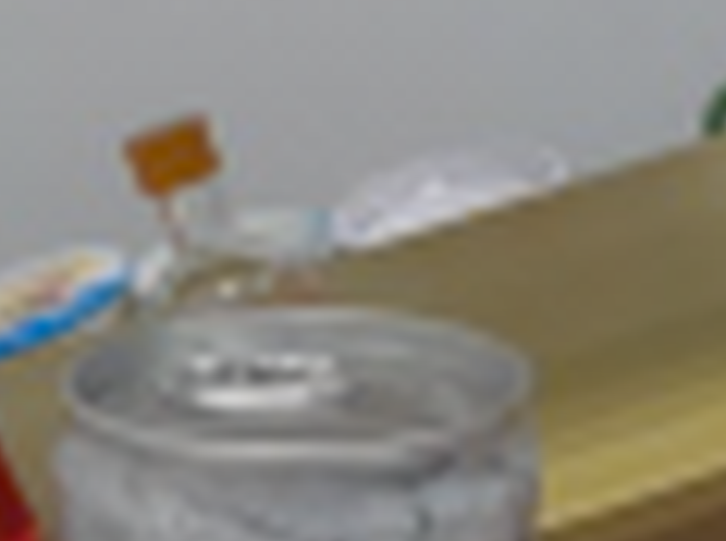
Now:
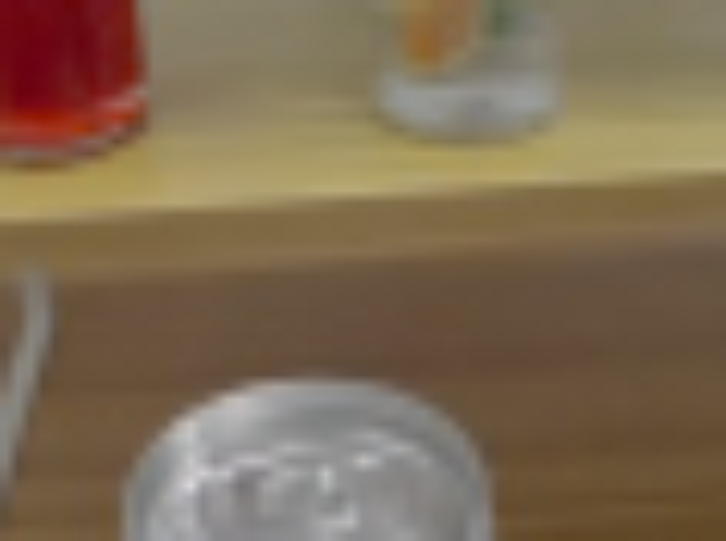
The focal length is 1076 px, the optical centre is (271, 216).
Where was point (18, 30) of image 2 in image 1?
out of view
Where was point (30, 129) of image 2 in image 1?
out of view
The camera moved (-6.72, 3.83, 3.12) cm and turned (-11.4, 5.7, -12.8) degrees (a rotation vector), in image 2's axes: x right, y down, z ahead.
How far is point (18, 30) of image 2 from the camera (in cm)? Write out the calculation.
In image 1: out of view, so can't triangulate
Depth by eye ≈ 20.4 cm
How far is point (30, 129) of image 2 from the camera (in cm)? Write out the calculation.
In image 1: out of view, so can't triangulate
Depth by eye ≈ 21.5 cm
